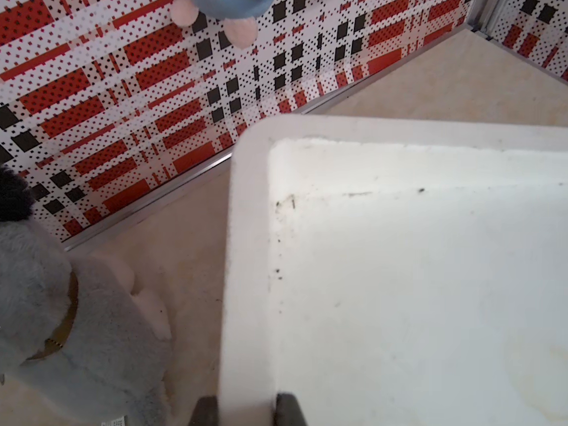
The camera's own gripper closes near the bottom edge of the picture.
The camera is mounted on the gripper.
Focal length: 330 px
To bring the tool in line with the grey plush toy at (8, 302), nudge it left.
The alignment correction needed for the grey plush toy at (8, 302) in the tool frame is 155 mm left and 54 mm down.
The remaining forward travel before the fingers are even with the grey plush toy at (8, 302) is 113 mm.
